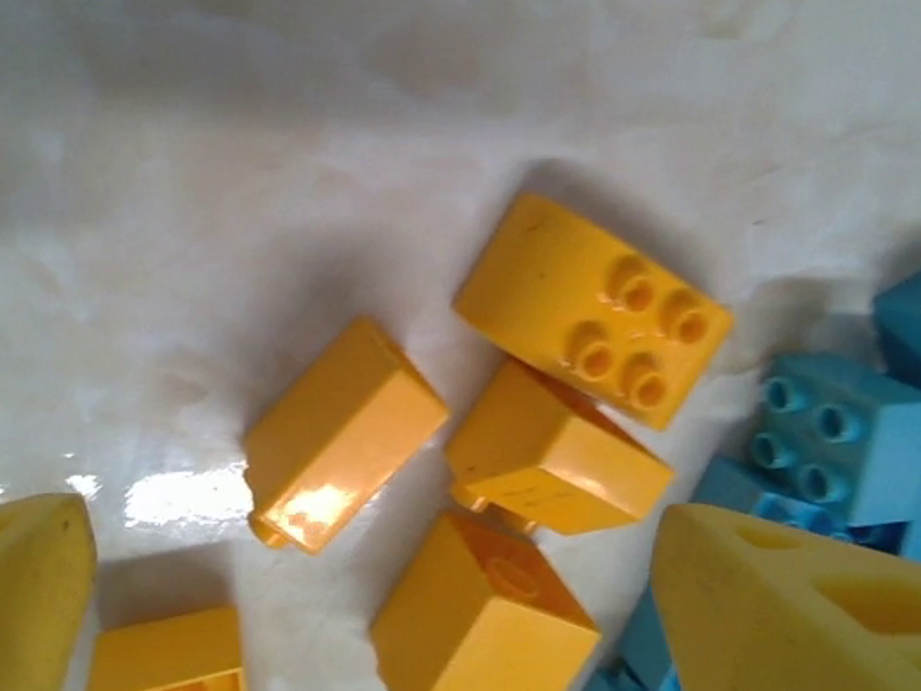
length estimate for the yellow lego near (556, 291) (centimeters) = 5.7
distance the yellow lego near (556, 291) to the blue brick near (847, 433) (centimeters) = 8.0
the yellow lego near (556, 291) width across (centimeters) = 3.1
